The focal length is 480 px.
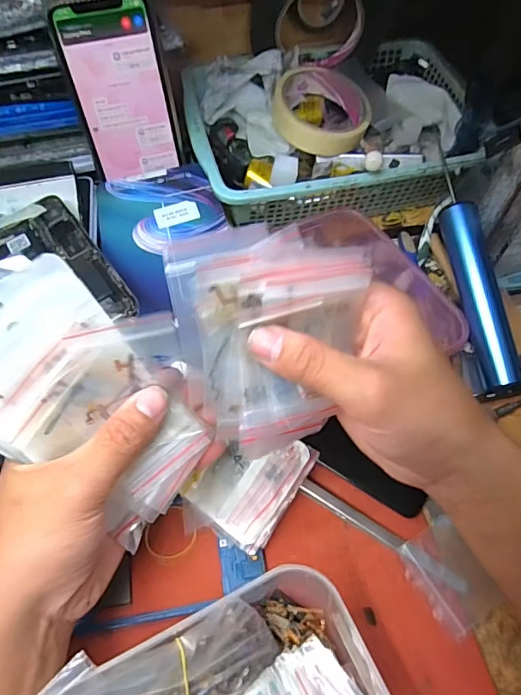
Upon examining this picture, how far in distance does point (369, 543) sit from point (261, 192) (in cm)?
27.9

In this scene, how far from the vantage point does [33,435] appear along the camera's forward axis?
235mm

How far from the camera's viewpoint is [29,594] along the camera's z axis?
22.0 centimetres

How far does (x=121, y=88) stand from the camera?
368 millimetres

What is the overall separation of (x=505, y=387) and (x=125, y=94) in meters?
0.370

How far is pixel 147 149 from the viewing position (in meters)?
0.408

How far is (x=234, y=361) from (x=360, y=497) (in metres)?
0.165

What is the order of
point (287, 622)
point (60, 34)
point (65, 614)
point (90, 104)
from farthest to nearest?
point (90, 104) → point (60, 34) → point (287, 622) → point (65, 614)

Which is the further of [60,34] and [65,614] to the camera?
[60,34]

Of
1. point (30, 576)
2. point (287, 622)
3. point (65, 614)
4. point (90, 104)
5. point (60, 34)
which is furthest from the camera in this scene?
point (90, 104)

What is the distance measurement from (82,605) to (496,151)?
15.82 inches

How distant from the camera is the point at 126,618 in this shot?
0.304m

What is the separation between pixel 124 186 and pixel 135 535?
0.284 metres

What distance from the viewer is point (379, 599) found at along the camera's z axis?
30.9cm

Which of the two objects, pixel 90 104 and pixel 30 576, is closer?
pixel 30 576

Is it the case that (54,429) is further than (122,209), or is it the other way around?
(122,209)

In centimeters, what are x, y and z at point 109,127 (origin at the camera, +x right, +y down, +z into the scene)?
(-12.2, -17.8, 38.9)

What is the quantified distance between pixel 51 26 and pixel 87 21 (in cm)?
2.5

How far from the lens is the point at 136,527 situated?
0.905 feet

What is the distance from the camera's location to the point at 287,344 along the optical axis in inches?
9.03

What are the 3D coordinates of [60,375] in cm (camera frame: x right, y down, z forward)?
(-9.8, 1.4, 23.5)

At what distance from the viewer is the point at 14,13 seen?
1.076ft

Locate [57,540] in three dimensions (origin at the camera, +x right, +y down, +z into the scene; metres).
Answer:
(-0.092, 0.088, 0.218)
